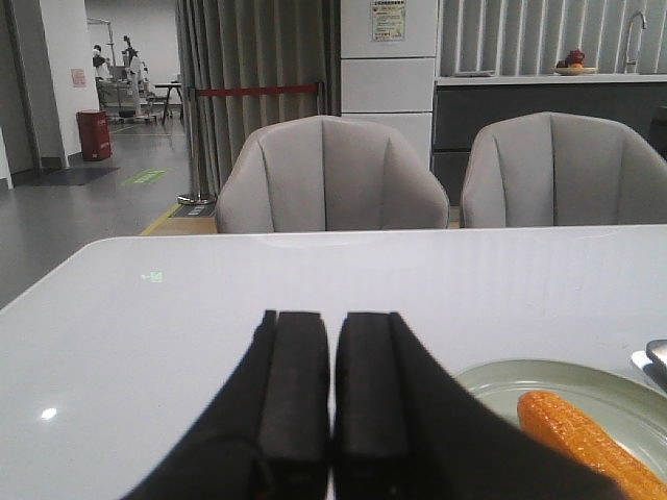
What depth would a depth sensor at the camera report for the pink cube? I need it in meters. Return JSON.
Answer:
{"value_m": null}
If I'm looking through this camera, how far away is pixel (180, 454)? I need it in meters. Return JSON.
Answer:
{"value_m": 0.069}
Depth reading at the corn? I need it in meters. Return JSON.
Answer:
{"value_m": 0.327}
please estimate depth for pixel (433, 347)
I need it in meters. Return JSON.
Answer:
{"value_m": 0.524}
